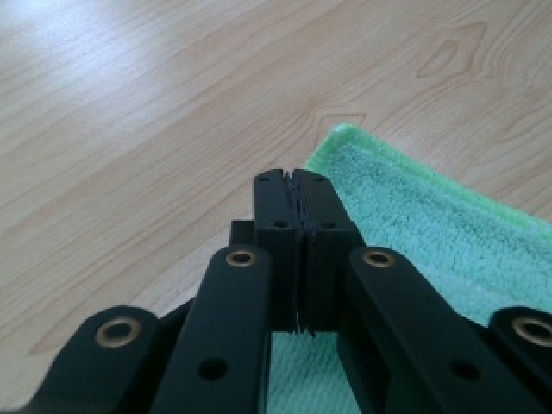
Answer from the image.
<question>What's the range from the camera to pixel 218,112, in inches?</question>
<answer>6.6</answer>
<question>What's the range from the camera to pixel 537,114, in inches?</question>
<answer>6.9</answer>
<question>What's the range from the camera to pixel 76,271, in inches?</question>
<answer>5.1</answer>
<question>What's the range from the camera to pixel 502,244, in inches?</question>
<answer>4.8</answer>
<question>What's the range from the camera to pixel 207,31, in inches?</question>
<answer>7.7</answer>
